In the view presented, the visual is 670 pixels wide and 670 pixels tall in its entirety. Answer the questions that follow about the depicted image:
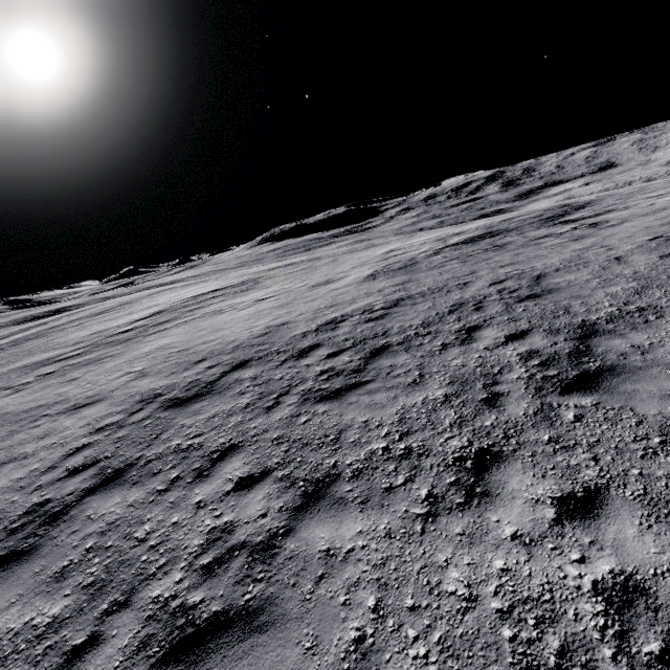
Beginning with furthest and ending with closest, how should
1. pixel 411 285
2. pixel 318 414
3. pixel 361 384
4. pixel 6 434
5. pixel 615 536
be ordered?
pixel 411 285, pixel 6 434, pixel 361 384, pixel 318 414, pixel 615 536

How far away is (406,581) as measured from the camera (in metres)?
3.18

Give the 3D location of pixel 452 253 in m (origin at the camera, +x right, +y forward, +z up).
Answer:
(6.20, 17.64, 4.27)

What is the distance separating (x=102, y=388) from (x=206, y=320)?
6.93 m

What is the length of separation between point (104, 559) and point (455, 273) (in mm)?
12719

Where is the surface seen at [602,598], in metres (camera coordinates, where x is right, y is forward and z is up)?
(2.14, 2.69, -2.11)

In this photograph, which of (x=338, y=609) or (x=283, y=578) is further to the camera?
(x=283, y=578)

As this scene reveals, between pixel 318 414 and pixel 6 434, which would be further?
pixel 6 434

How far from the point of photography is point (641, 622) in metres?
2.50

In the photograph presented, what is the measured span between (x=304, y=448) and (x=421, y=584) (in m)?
2.66

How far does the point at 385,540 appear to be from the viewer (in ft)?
11.8

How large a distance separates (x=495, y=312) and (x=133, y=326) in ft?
75.5

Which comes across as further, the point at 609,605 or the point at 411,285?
the point at 411,285

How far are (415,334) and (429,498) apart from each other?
16.1ft

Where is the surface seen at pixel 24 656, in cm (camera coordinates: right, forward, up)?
(-323, 348, -335)

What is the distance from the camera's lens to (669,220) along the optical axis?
1245cm

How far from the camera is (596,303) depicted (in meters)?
7.38

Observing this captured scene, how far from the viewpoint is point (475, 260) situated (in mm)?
14508

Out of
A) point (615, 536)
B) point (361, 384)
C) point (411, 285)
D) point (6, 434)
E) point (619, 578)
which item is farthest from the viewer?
point (411, 285)

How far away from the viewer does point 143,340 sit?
1670 centimetres

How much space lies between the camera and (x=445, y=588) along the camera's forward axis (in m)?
3.04

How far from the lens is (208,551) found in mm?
4078

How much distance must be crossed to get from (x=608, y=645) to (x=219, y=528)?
4.00 meters
